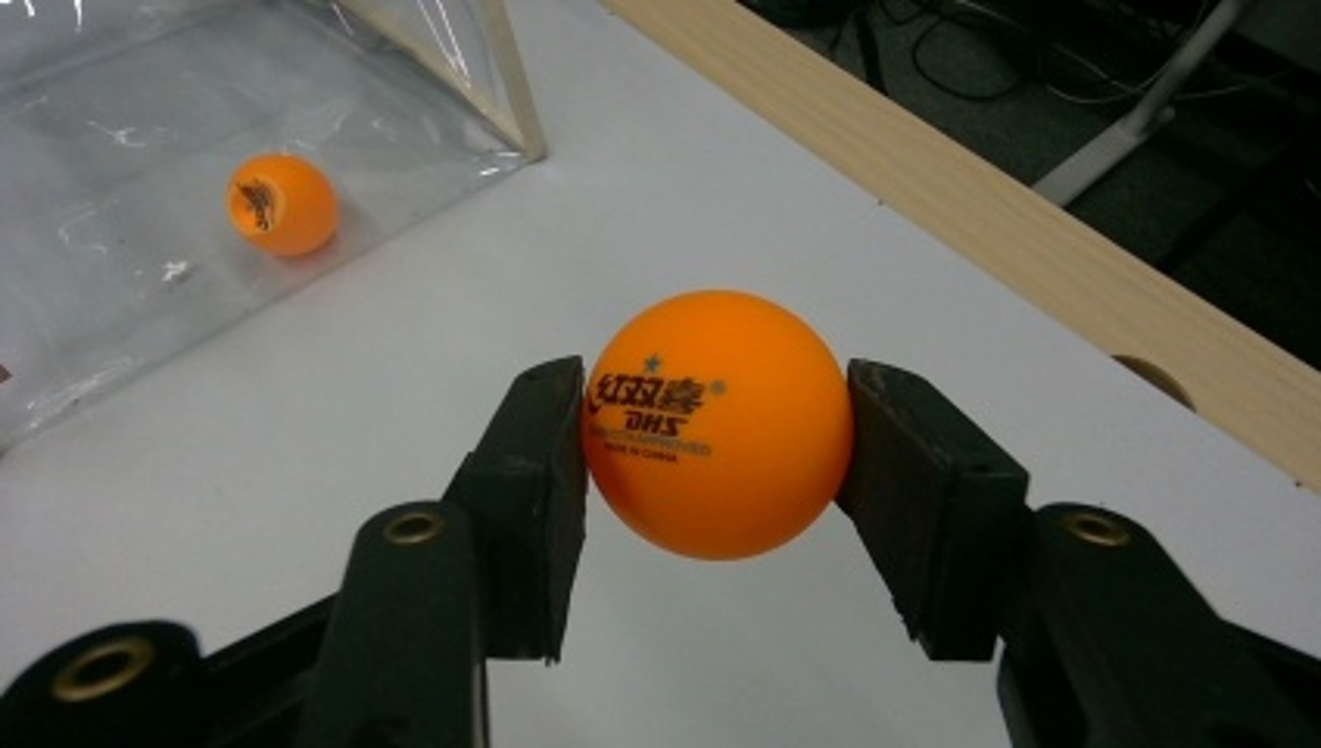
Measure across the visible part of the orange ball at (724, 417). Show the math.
True size ≈ 3.6 cm
Edge pixels: (623, 520), (812, 330)
Size in the image = sqrt((812 - 623)^2 + (520 - 330)^2) = 268 px
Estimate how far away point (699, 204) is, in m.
0.320
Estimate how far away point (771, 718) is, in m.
0.207
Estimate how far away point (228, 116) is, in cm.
32.8
